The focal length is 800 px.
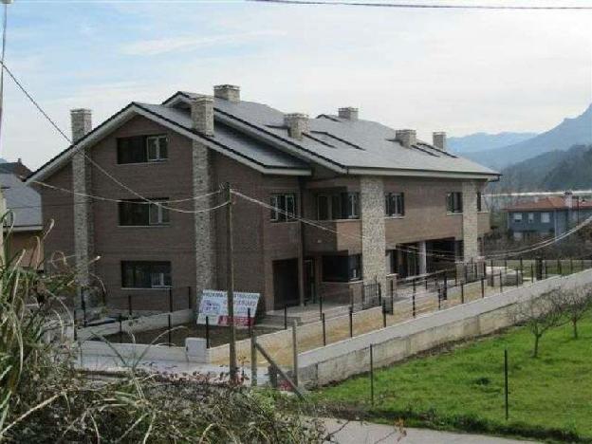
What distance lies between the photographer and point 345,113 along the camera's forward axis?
42.3 metres

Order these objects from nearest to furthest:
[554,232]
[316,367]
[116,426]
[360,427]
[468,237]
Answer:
1. [116,426]
2. [360,427]
3. [316,367]
4. [468,237]
5. [554,232]

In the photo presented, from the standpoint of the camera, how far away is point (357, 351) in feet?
64.2

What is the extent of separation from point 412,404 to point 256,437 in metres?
11.8

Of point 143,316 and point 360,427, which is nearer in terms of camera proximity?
point 360,427

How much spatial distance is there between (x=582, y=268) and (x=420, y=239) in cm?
1036

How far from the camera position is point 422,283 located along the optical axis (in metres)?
35.7

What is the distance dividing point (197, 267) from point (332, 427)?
51.2 feet

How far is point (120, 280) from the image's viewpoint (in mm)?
30887

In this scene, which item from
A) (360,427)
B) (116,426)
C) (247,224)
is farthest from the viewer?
(247,224)

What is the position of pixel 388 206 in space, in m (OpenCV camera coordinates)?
(3.87, -0.66, 33.60)

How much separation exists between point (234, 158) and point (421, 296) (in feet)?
30.9

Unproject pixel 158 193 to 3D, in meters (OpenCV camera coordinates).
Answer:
(-5.11, -1.08, 29.90)

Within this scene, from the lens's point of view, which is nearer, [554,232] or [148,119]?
[148,119]

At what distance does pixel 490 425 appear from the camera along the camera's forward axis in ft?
45.3

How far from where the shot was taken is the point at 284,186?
29.2m

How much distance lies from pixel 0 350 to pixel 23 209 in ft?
118

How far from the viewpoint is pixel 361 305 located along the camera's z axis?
98.6 feet

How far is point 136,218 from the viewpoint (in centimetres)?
3095

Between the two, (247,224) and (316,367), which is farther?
(247,224)

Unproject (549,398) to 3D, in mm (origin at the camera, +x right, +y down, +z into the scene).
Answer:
(4894, 3412, 15472)

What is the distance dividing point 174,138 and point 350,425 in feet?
57.3

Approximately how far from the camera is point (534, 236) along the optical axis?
2596 inches
